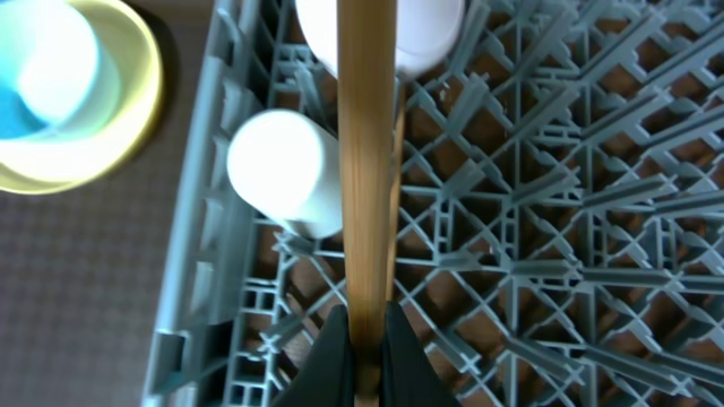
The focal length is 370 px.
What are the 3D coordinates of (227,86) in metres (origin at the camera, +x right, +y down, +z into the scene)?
(-0.084, -0.075, 0.237)

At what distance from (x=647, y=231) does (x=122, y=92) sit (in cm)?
43.8

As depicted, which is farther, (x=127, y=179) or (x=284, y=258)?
(x=127, y=179)

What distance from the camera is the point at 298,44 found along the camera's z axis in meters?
0.320

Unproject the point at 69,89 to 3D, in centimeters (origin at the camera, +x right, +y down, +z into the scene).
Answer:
(-24.7, -9.6, 31.0)

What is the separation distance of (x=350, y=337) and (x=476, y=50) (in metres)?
0.292

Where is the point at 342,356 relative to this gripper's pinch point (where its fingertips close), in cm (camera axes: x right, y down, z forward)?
(-0.3, -0.6, -2.7)

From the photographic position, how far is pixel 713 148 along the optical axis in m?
0.286

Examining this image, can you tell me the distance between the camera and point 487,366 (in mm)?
265

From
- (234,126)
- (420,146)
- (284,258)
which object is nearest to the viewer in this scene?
(234,126)

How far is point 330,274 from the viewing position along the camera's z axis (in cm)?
27.6

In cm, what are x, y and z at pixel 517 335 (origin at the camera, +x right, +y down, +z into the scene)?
(11.5, 9.7, 26.5)

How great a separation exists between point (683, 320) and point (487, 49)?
0.839 ft

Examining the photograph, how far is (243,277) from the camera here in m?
0.273

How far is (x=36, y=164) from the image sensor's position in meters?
0.305

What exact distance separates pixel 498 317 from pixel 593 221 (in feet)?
0.341

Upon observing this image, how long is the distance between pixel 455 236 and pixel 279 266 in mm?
135

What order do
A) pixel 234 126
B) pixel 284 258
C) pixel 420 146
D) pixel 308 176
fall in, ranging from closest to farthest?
1. pixel 308 176
2. pixel 234 126
3. pixel 284 258
4. pixel 420 146

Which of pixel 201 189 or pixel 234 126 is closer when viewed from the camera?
pixel 201 189

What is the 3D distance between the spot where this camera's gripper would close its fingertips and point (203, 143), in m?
0.161

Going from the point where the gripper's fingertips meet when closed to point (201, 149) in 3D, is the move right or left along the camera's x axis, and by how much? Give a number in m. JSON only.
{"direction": "left", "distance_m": 0.090}

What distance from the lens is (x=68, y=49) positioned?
0.309 meters

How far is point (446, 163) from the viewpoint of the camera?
0.298 m

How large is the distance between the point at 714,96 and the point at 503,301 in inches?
9.22

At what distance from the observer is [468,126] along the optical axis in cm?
30.0

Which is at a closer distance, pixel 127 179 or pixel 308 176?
pixel 308 176

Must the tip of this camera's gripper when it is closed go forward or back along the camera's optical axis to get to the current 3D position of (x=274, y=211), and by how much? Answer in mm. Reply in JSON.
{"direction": "forward", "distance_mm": 107}
